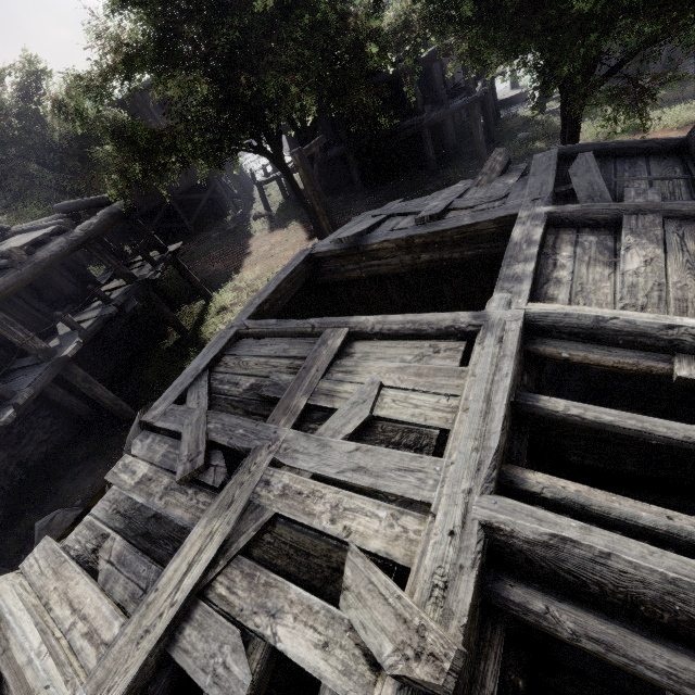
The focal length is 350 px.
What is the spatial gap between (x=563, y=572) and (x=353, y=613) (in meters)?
1.40

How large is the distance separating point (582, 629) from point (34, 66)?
27797mm

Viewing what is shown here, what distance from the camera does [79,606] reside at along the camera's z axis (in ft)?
10.8

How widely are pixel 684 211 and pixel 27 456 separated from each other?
15.7m

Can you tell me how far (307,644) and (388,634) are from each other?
2.14 feet

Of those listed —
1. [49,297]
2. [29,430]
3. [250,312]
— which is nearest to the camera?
[250,312]

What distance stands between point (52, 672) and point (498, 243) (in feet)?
23.2

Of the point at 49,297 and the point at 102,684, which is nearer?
the point at 102,684

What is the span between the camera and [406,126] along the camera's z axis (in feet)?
57.9

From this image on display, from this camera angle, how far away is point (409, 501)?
9.20ft

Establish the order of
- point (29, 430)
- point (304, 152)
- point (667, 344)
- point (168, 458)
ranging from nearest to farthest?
point (667, 344), point (168, 458), point (304, 152), point (29, 430)

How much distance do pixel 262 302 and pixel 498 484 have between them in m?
5.19

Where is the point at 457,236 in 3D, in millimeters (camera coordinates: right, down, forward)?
(1852, -1871, 5840)

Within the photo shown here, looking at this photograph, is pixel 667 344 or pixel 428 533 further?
pixel 667 344

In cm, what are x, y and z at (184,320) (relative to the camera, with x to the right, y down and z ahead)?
(-720, -117, 1530)

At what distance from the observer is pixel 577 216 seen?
15.5ft

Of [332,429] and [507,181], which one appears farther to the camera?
[507,181]

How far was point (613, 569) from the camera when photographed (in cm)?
210

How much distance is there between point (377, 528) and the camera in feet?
9.04

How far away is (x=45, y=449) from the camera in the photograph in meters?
10.8

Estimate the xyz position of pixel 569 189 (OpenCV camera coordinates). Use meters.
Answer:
(3.40, -2.42, 5.32)

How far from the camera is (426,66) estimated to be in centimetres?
1616

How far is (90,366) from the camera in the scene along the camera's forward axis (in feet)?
42.1
